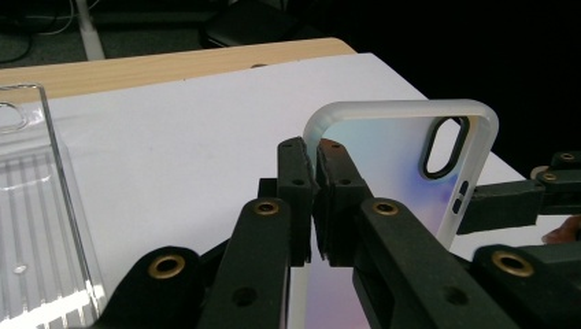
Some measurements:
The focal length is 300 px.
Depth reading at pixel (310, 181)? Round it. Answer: 9 cm.
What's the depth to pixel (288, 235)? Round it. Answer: 7 cm.
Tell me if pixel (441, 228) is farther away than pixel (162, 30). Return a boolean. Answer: False
